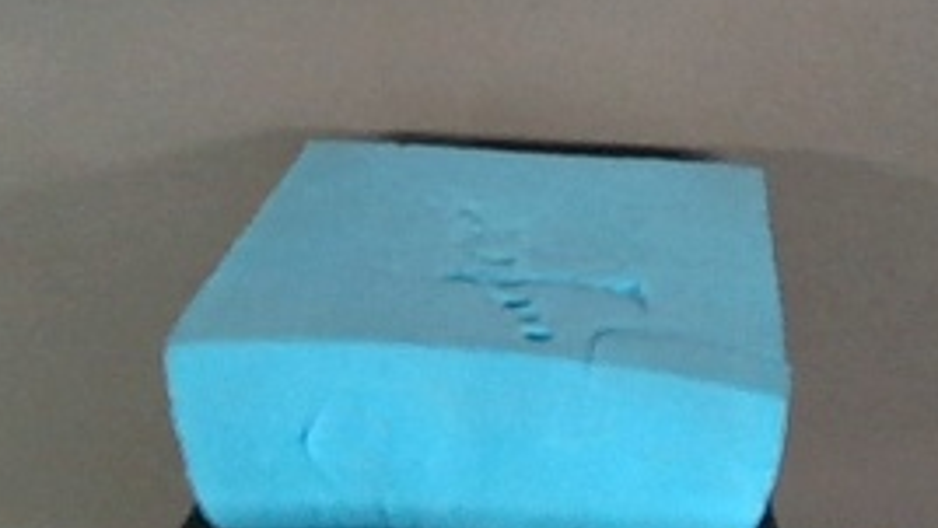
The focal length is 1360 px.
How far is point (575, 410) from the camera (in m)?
0.129
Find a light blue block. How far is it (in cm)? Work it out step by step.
Position in the image: (477, 382)
Opposite edges: (193, 479), (762, 513)
Apparent size = √((762 - 193)² + (513 - 479)²) = 570 px
Physical size ≈ 5.7 cm
Depth = focal length · physical size / apparent size = 1360 · 5.7 / 570 = 13.6 cm
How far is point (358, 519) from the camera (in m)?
0.135
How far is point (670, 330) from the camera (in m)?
0.136
